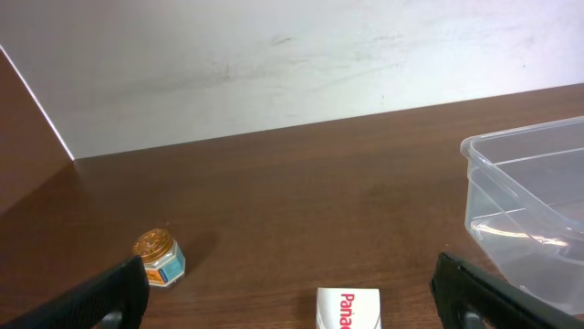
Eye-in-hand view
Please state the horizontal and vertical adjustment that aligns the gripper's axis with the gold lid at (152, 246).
Go 13.9cm left and 12.9cm down.
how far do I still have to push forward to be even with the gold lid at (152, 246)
Looks like 15.6cm.
